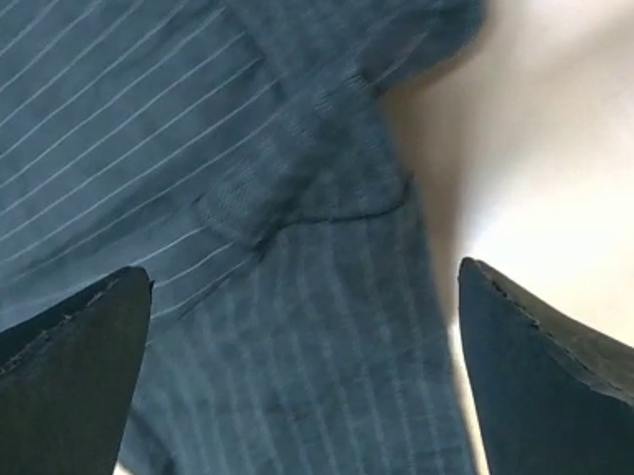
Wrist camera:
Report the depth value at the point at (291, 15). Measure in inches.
8.9 in.
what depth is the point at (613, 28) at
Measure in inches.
7.6 in.
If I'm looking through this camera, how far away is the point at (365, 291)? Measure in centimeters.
23.8 cm.
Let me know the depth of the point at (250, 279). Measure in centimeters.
25.5 cm.
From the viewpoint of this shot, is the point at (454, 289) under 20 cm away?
No.
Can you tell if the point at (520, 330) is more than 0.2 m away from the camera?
No.
